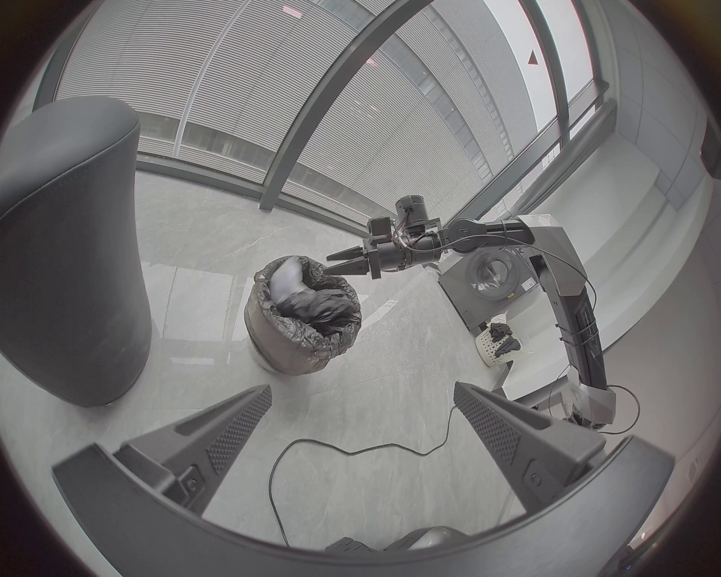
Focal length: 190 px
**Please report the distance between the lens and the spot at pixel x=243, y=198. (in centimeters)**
Approximately 80 centimeters.

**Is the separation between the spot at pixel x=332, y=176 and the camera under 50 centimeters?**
No.

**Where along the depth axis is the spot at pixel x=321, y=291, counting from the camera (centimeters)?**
Approximately 43 centimeters.

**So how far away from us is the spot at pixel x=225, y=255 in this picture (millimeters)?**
Approximately 576 millimeters.

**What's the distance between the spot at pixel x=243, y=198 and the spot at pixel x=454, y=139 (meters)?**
Approximately 1.23 meters.

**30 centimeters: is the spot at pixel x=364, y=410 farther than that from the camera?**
Yes.

